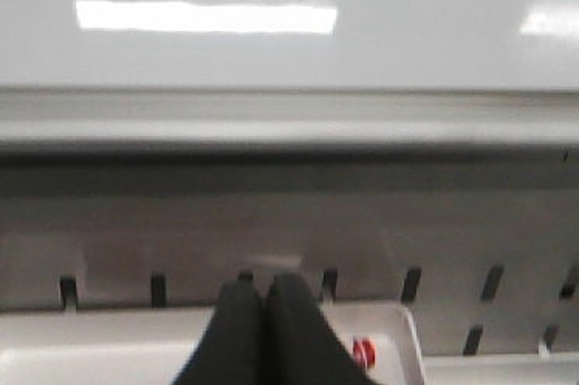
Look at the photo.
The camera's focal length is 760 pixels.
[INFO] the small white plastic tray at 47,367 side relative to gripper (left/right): Left
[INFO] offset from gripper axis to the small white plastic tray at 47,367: Left by 9.8cm / down by 15.2cm
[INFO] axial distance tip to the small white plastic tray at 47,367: 19.0cm
